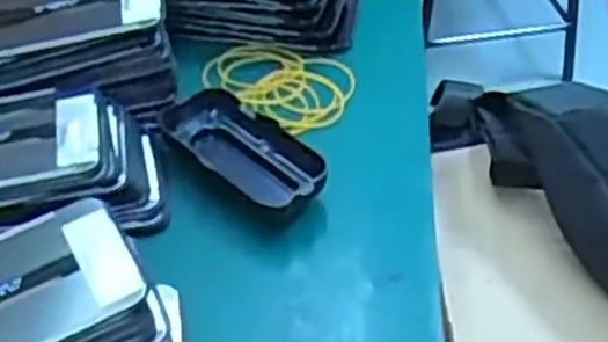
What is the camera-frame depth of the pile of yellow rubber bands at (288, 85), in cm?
60.1
